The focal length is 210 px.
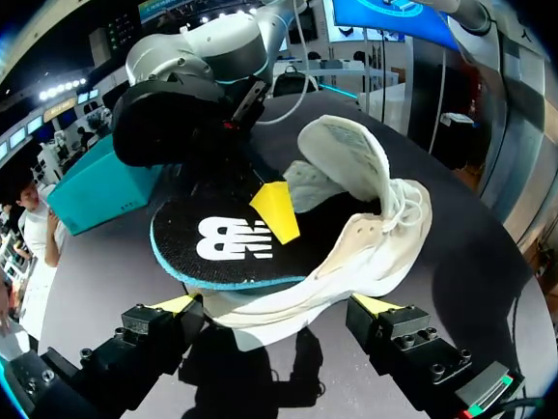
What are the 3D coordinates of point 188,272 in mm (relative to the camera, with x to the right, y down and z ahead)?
(-38, 26, 77)

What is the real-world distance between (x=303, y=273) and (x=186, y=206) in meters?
0.078

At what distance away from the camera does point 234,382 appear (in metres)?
0.137

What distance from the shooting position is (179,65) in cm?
15.2

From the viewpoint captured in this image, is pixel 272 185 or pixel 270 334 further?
pixel 270 334

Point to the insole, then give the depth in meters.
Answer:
(221, 237), 0.102 meters

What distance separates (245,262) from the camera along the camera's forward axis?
10.0 centimetres

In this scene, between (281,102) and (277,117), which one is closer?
(277,117)

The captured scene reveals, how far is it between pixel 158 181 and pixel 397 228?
49.1cm

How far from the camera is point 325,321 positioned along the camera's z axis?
0.176 metres

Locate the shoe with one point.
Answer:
(376,243)

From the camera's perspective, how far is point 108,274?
24.3 cm

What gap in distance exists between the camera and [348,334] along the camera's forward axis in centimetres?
16.1

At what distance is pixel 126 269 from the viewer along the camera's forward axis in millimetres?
249

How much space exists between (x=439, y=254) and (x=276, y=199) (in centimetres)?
23.4

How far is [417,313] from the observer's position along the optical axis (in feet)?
0.195

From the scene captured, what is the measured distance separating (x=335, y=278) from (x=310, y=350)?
9.2cm

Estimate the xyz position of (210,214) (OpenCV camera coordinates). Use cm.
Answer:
(-3.8, 0.3, 11.0)

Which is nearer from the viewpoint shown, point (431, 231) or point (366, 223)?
point (366, 223)
